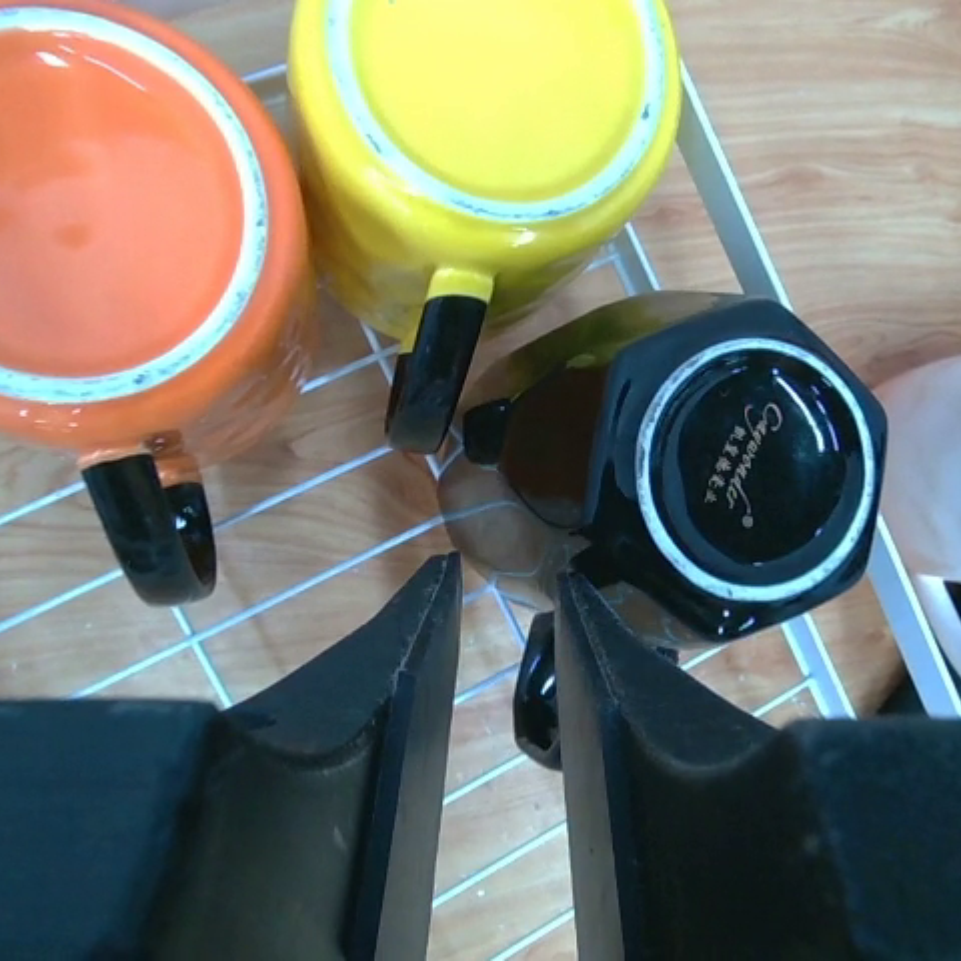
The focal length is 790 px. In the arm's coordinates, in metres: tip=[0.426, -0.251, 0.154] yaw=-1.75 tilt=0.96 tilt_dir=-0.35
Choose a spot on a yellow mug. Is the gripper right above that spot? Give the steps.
Yellow mug: at (481, 139)
Going straight down, the gripper lands at: (421, 562)
Gap right in the image ≈ -0.006 m (measured in the arm's xy plane; from this camera angle, the point appears right of the landing spot)
Gap up in the image ≈ 0.086 m
Image right, in the arm's axes = (cos(yaw), sin(yaw)) = (cos(-1.75), sin(-1.75)) = (-0.178, -0.984)
Image up, in the arm's axes = (-sin(yaw), cos(yaw)) = (0.984, -0.178)
Move = gap right × image right + gap up × image up = -0.006 × (-0.178, -0.984) + 0.086 × (0.984, -0.178) = (0.086, -0.009) m
New position = tip + move = (0.426, -0.251) + (0.086, -0.009) = (0.512, -0.260) m
Distance to move = √(0.086² + (-0.009)²) = 0.086 m
Lined up (within 0.02 m)? 0.086 ≥ 0.02, so no
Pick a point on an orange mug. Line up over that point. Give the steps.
Orange mug: at (85, 279)
Going straight down, the gripper lands at: (421, 562)
Gap right in the image ≈ -0.077 m
Gap up in the image ≈ 0.052 m
Image right, in the arm's axes = (cos(yaw), sin(yaw)) = (cos(-1.75), sin(-1.75)) = (-0.178, -0.984)
Image up, in the arm's axes = (-sin(yaw), cos(yaw)) = (0.984, -0.178)
Move = gap right × image right + gap up × image up = -0.077 × (-0.178, -0.984) + 0.052 × (0.984, -0.178) = (0.065, 0.067) m
New position = tip + move = (0.426, -0.251) + (0.065, 0.067) = (0.491, -0.184) m
Distance to move = √(0.065² + 0.067²) = 0.093 m
Lined up before the move (within 0.02 m)? 0.093 ≥ 0.02, so no
